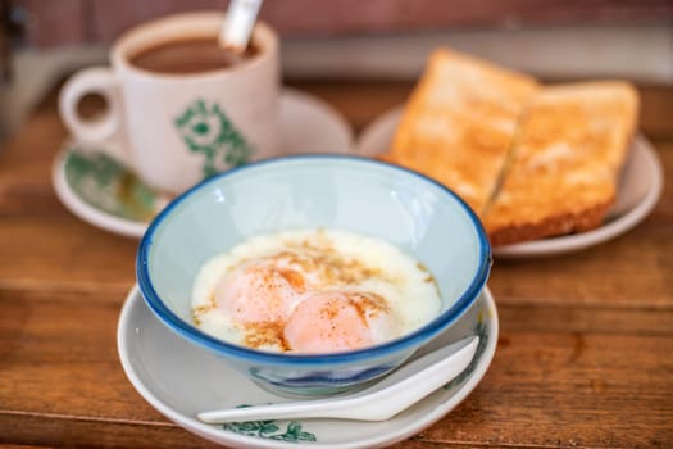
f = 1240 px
The width across the white ceramic coffee cup near 180,105 works out to 8.2 centimetres.
The real-world length of the blue-rimmed bowl near 313,207 comes to approximately 14.1 centimetres.
Of the white plastic spoon near 372,395 and the blue-rimmed bowl near 313,207, the one sitting further away is the blue-rimmed bowl.
